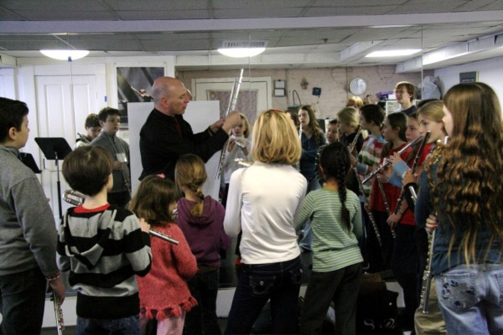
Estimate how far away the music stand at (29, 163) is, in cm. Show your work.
Endpoints: (19, 152), (41, 172)
Physical size ≈ 23.2 cm
Apparent size = √((41 - 19)² + (172 - 152)²) = 30 px
Focal length ≈ 430 px
Depth = focal length × physical size / apparent size = 430 × 23.2 / 30 = 332.5 cm
